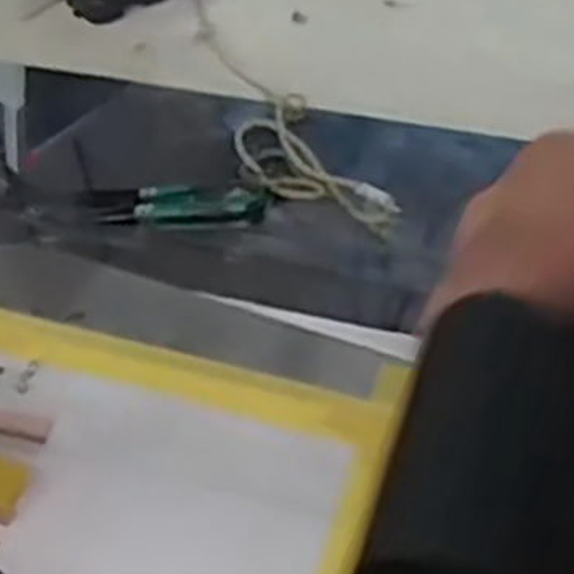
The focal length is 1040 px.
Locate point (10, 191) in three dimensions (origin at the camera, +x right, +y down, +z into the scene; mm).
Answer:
(-153, -53, 570)

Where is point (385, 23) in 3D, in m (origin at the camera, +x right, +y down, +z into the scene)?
(0.067, -0.178, 0.692)

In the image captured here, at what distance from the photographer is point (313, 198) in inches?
21.83

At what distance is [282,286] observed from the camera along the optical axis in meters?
0.509

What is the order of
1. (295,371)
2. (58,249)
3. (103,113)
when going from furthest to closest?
1. (103,113)
2. (58,249)
3. (295,371)

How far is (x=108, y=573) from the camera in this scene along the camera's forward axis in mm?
425

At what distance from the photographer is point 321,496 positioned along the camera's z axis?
1.444ft

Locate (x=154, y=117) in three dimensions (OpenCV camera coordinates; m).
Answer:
(-0.082, -0.105, 0.638)

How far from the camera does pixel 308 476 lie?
0.448m

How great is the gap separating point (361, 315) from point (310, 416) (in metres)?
0.058

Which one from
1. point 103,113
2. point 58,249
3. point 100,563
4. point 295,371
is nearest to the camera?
point 100,563

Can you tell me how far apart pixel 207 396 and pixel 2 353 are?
10.3 centimetres

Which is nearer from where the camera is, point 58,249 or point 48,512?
point 48,512

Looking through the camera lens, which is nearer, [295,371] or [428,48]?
[295,371]

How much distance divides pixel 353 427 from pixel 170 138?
0.251 metres

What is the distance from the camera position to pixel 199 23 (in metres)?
0.695

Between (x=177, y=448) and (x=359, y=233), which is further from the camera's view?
(x=359, y=233)

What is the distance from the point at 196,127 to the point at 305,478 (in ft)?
0.852

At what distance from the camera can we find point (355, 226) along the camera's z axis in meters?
0.534

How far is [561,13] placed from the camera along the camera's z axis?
689mm

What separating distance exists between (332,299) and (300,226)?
0.185 feet

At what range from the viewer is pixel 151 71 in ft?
2.139

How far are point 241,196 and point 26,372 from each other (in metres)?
0.144
